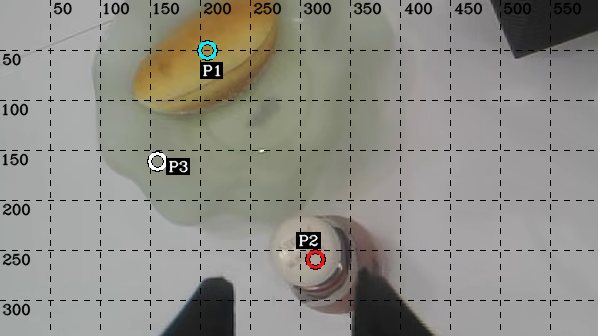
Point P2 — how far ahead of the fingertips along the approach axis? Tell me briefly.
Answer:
That'd be 14.0cm.
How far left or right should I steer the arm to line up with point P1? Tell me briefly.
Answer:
5.6cm to the left or so.
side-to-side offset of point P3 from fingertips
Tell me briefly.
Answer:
Looks like 9.5cm to the left.
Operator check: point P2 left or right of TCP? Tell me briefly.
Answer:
Right, judging by the image.
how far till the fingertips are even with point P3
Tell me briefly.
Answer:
About 31.5cm along the axis.
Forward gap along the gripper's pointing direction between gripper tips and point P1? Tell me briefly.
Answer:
Point P1 is 32.5cm ahead.
